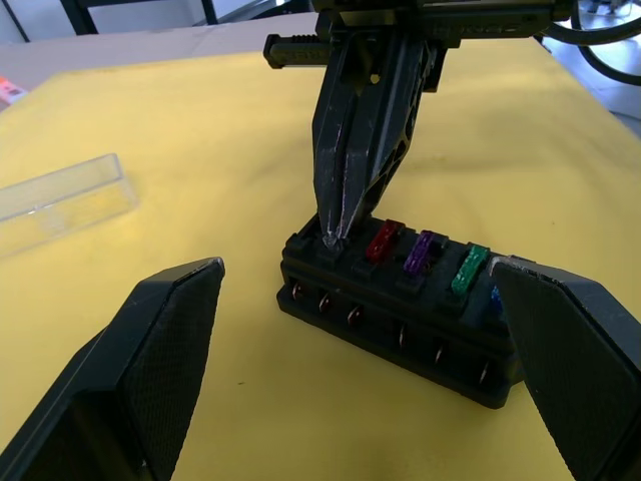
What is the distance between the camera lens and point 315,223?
15.7cm

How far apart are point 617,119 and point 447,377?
22.5cm

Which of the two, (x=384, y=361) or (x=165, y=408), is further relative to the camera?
(x=384, y=361)

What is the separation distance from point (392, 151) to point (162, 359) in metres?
0.096

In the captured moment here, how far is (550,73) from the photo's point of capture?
0.306m

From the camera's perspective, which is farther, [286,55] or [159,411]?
[286,55]

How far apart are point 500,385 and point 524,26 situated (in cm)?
11.6

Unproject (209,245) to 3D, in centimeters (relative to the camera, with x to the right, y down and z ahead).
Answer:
(-5.5, 0.4, 19.8)

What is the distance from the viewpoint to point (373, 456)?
11.8 centimetres

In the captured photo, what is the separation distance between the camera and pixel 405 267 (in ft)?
0.444

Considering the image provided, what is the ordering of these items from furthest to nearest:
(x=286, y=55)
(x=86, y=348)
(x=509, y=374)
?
(x=286, y=55)
(x=509, y=374)
(x=86, y=348)

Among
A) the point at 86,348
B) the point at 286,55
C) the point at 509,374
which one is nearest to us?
the point at 86,348

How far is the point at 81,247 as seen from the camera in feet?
0.684

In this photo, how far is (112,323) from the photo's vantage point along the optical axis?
2.59 inches

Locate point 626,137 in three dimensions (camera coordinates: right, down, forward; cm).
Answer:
(18.3, -5.9, 22.9)

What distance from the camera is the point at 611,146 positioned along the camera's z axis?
224 millimetres

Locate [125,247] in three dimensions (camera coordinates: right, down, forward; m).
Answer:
(-0.101, 0.005, 0.205)

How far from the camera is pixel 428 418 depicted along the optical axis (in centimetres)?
12.6

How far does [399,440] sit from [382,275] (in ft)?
0.173

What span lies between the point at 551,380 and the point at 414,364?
0.061m

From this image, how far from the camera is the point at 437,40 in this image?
137 mm

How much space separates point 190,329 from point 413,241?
0.092m

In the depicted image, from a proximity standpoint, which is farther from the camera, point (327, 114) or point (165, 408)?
point (327, 114)
